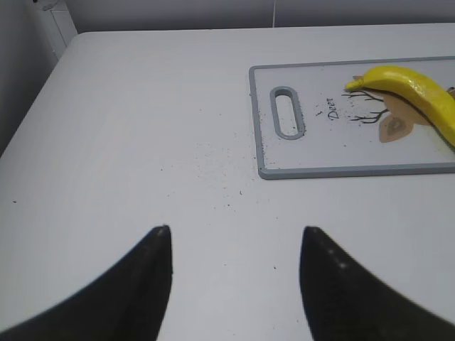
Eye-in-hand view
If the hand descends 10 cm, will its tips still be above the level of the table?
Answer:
Yes.
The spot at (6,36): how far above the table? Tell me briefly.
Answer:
It's 6.2 cm up.
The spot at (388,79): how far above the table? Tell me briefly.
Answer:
It's 3.2 cm up.
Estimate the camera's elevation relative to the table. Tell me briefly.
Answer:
The camera is at 34.3 cm.
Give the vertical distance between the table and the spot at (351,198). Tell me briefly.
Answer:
Its height is 0.0 cm.
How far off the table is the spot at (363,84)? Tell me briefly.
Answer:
Its height is 1.8 cm.
